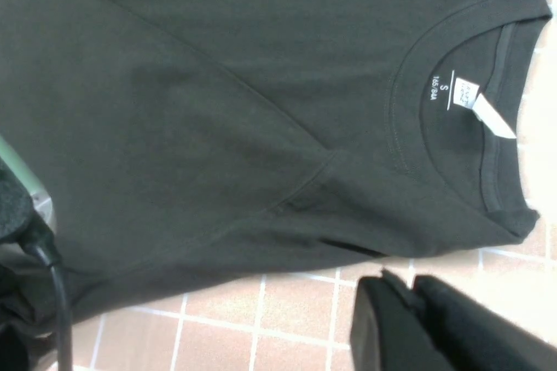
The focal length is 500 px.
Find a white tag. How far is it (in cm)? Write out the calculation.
Pixel: (487, 114)
Opposite edges: (475, 100), (507, 138)
Span in the image = √((507 - 475)² + (138 - 100)²) = 50 px
Actual span ≈ 3.3 cm
Depth = focal length × actual span / span in the image = 500 × 3.3 / 50 = 33.0 cm
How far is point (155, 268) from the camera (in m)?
0.308
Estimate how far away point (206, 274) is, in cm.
31.0
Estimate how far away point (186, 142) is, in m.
0.328
